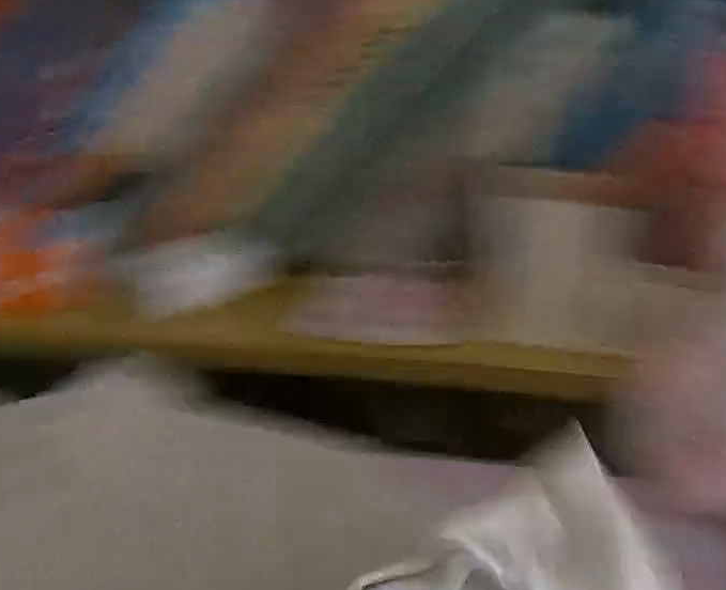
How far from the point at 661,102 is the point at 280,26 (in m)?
0.187

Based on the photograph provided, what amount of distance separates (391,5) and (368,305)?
149 mm

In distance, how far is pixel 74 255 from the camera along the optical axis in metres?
0.402

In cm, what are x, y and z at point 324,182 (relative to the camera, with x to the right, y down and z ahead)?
(-1.9, -5.8, 40.9)

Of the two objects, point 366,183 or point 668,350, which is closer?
point 668,350

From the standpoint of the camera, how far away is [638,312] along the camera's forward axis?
0.361m

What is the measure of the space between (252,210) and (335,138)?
0.059 m

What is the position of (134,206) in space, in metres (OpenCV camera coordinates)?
(-0.126, -0.052, 0.434)

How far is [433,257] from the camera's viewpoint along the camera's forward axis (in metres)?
0.417

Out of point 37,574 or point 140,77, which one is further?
point 140,77

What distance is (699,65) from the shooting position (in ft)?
1.130

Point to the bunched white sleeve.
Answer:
(531, 570)

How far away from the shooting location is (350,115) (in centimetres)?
39.4

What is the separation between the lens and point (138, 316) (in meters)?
0.396

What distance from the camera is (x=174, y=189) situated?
426 mm

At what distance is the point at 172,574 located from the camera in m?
0.284

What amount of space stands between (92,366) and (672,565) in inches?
11.43

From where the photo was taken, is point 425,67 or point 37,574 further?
point 425,67
